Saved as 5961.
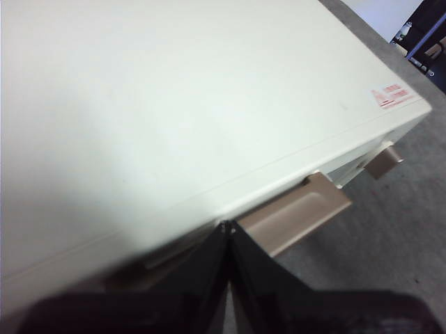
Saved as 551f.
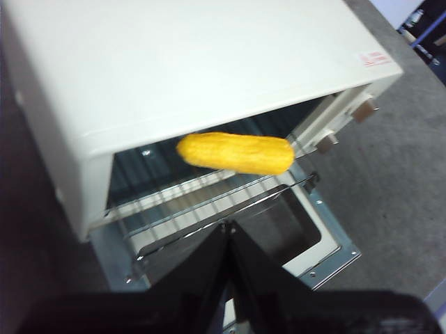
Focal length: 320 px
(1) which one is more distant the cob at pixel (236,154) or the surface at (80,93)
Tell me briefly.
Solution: That's the cob at pixel (236,154).
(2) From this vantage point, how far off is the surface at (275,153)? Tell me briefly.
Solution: Depth: 309 mm.
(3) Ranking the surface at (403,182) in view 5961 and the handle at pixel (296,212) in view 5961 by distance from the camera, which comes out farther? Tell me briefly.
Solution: Looks like the surface at (403,182) in view 5961.
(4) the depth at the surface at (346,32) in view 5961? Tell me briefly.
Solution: That's 282 mm.
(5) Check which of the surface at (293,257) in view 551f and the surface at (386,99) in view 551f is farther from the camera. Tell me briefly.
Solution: The surface at (386,99) in view 551f, by depth.
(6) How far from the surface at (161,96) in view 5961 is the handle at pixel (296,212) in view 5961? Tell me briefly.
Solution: Roughly 96 mm.
